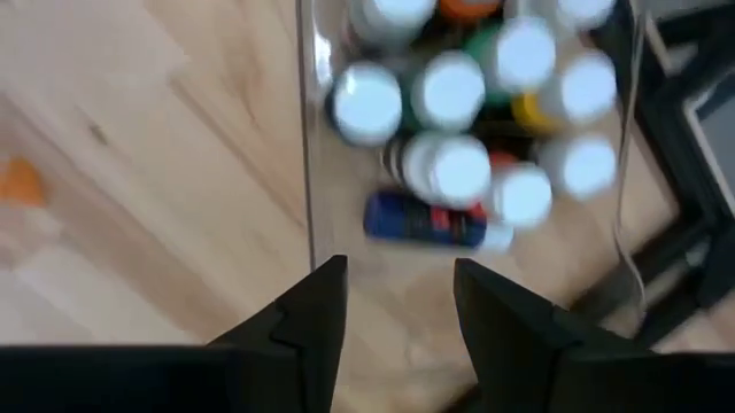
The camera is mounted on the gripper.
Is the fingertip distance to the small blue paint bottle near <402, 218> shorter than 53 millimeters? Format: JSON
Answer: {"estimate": false}
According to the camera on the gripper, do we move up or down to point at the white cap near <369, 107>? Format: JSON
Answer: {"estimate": "up"}
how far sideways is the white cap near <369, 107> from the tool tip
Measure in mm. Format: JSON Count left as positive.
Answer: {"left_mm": 10}
